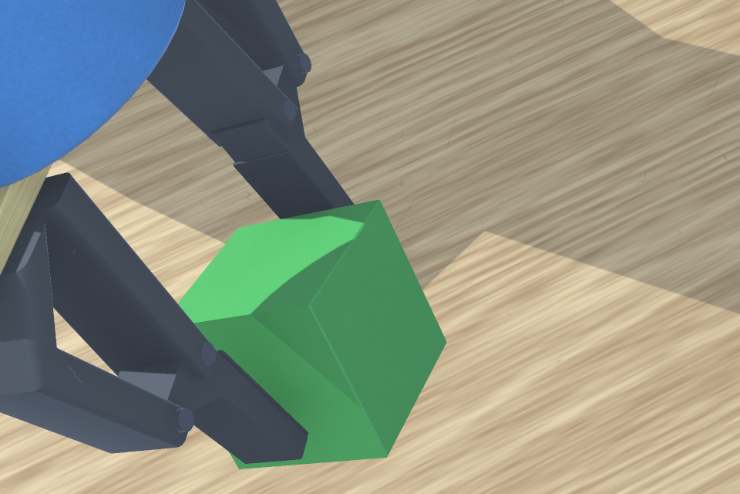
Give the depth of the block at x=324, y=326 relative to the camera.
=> 27.3 centimeters
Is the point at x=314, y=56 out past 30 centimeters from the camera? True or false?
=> true
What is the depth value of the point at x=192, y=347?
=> 25.1 centimeters
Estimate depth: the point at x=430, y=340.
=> 31.1 centimeters
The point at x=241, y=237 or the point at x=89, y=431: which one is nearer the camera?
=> the point at x=89, y=431
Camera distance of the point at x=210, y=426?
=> 27.5 centimeters
